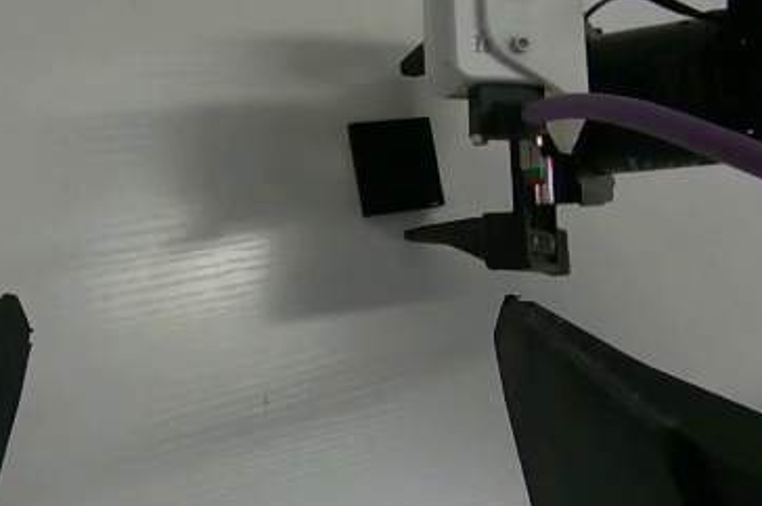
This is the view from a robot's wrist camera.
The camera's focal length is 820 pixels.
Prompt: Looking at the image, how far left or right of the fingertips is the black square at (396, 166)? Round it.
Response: About 0.06 metres to the right, I think.

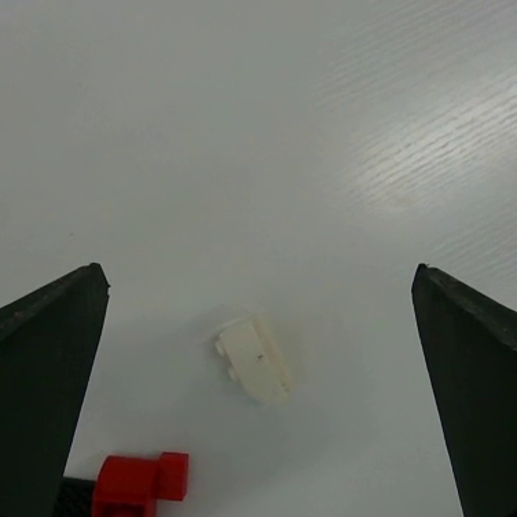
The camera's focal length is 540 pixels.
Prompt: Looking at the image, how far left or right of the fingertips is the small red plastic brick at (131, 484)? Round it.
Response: About 0.08 metres to the left, I think.

